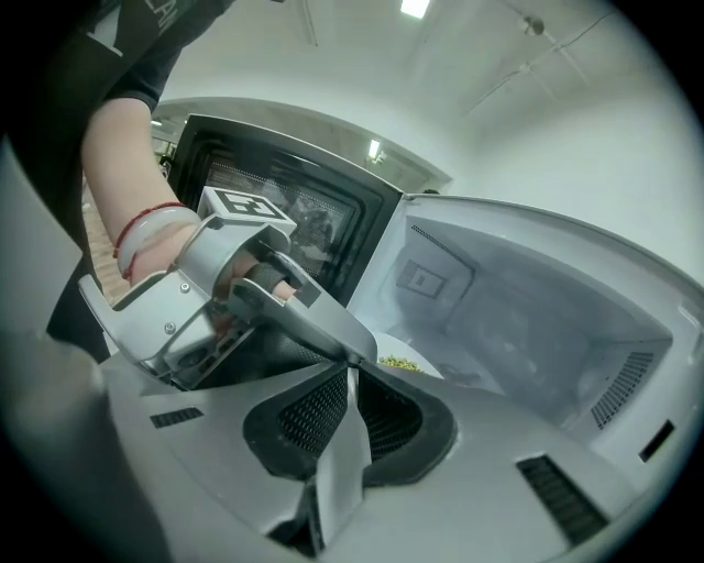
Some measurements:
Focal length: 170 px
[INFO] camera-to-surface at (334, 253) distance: 247 mm
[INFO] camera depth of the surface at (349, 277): 255 mm
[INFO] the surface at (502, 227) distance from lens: 104 mm
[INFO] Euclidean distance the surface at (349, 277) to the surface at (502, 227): 200 mm
